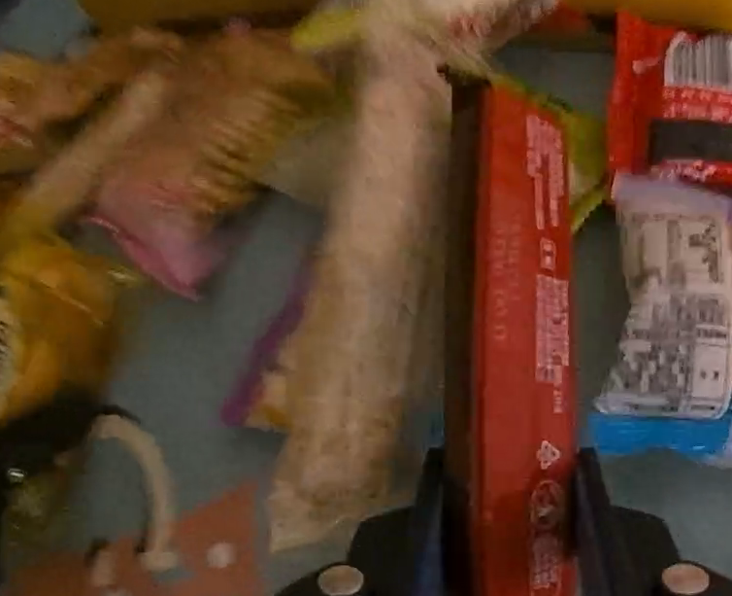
Question: Estimate the camera's range to the spot at (432, 196).
Answer: 13.0 cm

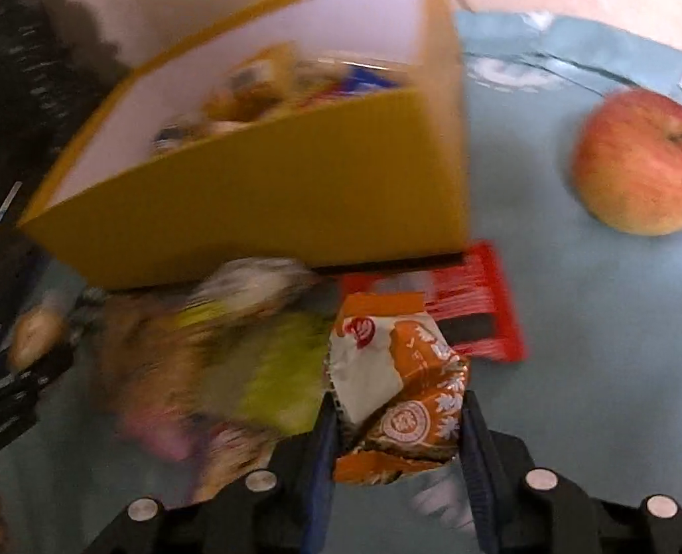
Question: Estimate the camera's range to the spot at (136, 65).
Answer: 47.2 cm

